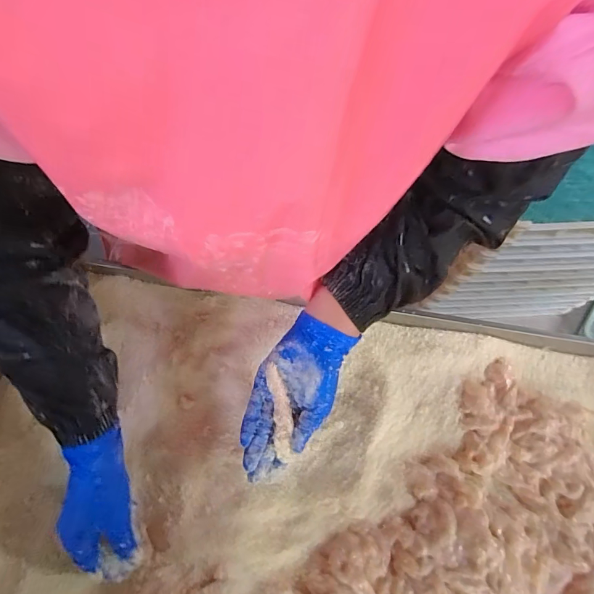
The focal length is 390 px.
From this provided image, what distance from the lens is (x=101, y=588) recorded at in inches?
15.77

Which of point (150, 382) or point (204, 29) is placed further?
point (150, 382)

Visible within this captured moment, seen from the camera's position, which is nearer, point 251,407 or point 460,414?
point 251,407

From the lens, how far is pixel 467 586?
382 millimetres

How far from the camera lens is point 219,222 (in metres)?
0.268

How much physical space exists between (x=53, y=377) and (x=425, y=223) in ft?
1.179

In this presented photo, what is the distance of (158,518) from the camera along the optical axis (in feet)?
1.392

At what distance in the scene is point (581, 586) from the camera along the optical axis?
405mm

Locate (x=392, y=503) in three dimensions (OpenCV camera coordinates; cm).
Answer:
(11.0, 24.2, 44.0)

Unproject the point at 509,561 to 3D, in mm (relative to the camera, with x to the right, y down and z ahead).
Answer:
(223, 281, 401)

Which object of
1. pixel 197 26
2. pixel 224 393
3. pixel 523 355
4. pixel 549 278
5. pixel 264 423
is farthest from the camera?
pixel 549 278

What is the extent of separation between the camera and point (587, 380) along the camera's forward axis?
1.760ft

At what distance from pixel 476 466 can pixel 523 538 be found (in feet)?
0.268

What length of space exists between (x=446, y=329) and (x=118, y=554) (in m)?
0.464

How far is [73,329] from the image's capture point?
1.092ft

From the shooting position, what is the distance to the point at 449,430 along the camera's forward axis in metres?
0.486

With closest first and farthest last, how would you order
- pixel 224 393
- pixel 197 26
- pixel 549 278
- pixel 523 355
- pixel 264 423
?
pixel 197 26, pixel 264 423, pixel 224 393, pixel 523 355, pixel 549 278

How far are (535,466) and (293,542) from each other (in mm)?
303

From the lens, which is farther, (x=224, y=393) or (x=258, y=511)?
(x=224, y=393)

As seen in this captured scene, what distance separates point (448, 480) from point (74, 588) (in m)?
0.443

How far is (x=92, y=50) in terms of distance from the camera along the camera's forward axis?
7.02 inches

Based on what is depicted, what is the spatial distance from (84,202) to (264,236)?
0.123 m

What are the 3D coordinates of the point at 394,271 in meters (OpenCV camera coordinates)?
(0.090, -0.022, 0.373)
